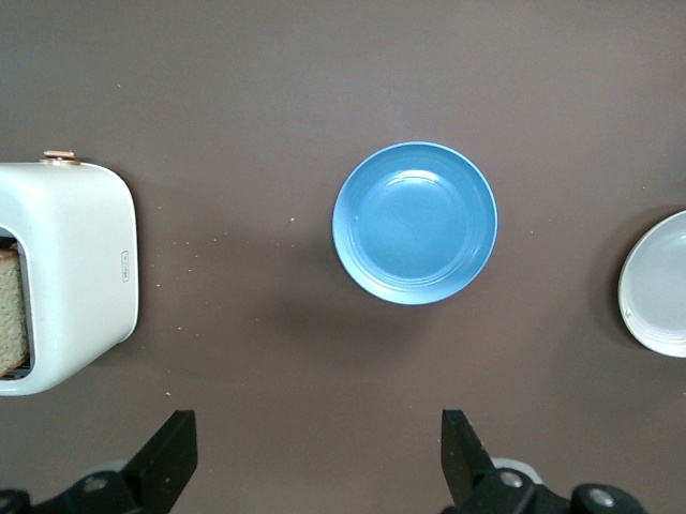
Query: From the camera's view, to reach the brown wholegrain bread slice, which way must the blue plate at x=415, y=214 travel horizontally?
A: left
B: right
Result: A
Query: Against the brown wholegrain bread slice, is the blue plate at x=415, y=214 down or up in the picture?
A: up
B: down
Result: A
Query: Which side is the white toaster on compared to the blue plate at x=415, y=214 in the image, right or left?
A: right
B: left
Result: B
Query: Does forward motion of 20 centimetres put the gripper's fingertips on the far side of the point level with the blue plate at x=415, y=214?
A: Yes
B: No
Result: B
